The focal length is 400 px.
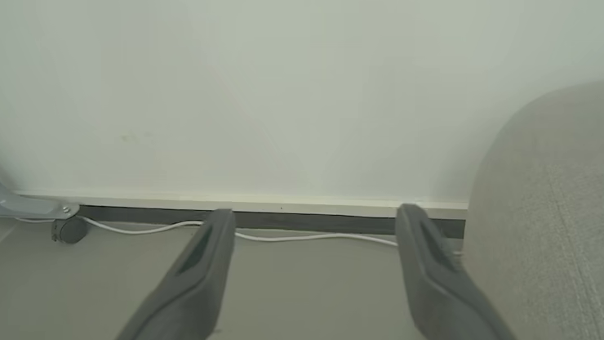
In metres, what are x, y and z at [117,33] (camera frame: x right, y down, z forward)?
(-0.266, -0.197, 0.585)

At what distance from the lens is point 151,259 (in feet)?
2.47

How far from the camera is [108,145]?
0.74m

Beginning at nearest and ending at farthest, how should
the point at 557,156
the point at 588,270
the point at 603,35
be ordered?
the point at 588,270
the point at 557,156
the point at 603,35

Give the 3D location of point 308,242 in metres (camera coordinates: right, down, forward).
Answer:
(0.010, 0.129, 0.715)

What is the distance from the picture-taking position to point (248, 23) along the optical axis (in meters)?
0.53

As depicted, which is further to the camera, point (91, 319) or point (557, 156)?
point (91, 319)

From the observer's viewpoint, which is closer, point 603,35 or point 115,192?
point 603,35

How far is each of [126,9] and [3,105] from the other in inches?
14.57

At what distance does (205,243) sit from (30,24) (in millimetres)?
690

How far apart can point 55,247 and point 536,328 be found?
0.90m

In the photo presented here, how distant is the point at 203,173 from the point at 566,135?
0.58 meters

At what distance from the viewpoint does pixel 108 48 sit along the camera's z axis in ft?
1.99

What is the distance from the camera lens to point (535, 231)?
245 mm

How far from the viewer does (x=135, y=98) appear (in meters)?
0.65

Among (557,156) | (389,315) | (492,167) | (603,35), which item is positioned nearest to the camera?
(557,156)

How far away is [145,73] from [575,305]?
604mm

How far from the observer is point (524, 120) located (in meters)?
0.34

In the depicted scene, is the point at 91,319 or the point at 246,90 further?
the point at 91,319

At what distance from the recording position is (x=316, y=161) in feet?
2.12

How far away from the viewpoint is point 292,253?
0.70 metres

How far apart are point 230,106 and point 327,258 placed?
29.6cm

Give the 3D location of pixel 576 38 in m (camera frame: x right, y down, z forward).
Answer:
(0.307, -0.147, 0.441)
